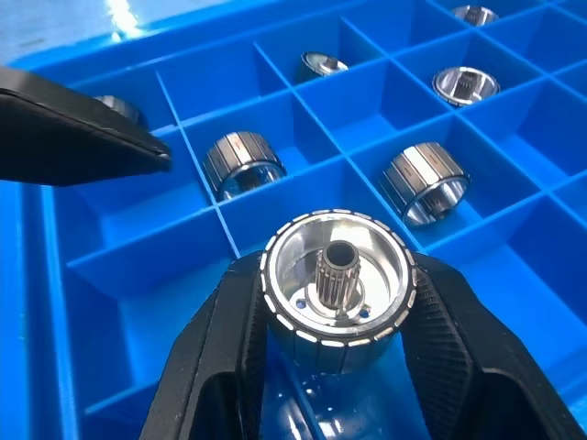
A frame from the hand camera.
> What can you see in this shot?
Black gripper fingers, several shiny ribbed metal cylinders, and a blue tray divided into compartments.
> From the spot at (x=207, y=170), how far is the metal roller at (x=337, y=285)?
9.4 centimetres.
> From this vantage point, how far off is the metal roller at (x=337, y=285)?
7.9 centimetres.
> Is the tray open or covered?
Open, no cover on it
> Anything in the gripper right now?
Yes, it's holding a round ribbed metal part with a small toothed post in its center.
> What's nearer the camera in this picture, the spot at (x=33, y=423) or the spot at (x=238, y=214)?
The spot at (x=33, y=423).
